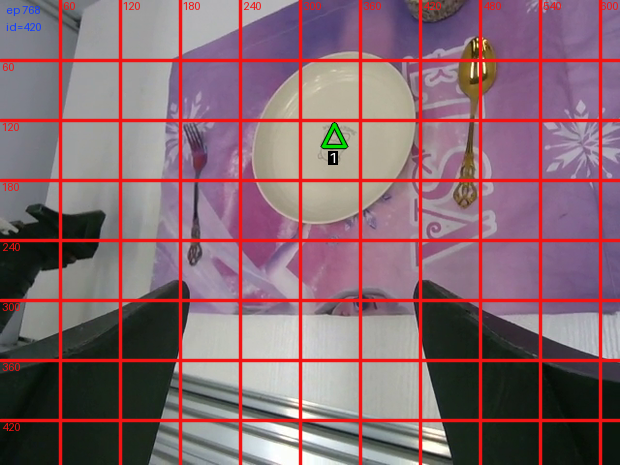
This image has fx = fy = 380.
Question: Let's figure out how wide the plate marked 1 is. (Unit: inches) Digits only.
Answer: 7.7

